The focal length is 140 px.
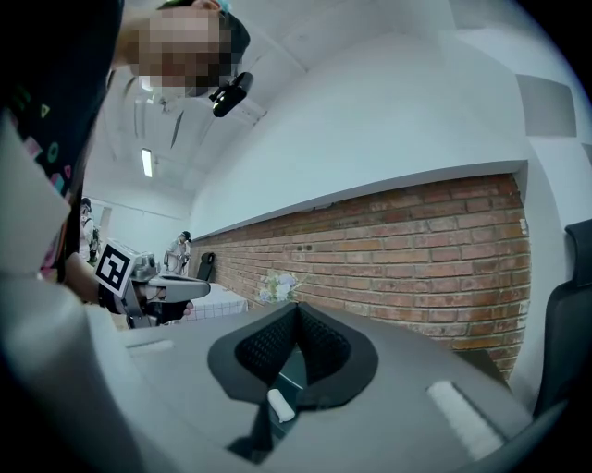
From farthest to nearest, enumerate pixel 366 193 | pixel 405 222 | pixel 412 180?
pixel 366 193
pixel 405 222
pixel 412 180

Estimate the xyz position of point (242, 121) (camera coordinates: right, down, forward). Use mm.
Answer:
(-689, -1406, 1369)

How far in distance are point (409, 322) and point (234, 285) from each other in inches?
57.05

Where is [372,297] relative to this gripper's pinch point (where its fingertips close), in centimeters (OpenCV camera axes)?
(32.3, 21.7, 42.3)

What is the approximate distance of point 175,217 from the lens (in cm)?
343.2

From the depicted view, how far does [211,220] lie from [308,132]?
68.62 inches

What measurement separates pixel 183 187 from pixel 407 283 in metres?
5.474

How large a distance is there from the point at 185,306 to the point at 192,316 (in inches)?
34.64

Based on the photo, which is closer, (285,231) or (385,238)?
(385,238)

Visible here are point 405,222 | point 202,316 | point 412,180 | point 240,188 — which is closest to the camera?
point 412,180

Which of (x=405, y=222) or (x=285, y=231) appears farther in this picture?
(x=285, y=231)

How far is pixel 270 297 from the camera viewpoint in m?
0.575

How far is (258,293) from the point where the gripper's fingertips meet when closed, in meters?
1.068

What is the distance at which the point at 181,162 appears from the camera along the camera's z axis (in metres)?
2.510

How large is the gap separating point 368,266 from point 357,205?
29.4 centimetres

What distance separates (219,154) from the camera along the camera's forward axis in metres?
2.463

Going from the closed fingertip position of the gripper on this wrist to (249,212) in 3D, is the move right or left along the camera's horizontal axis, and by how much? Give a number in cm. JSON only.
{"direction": "left", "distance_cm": 38.1}

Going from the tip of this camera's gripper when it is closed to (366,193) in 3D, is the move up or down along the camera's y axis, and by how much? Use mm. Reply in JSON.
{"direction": "up", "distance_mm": 238}

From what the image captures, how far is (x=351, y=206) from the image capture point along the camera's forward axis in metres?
0.665

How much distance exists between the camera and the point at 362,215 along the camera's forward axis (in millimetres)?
621

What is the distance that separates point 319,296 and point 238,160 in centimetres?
171.8

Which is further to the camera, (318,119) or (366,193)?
(318,119)

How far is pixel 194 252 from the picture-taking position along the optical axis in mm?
3058

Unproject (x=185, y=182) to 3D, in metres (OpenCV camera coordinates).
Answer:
(-3.365, -1.573, 3.329)

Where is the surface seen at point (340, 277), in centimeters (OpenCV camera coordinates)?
(20.3, 20.5, 64.1)

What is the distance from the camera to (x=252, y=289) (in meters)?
1.109

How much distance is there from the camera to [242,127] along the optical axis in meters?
1.851
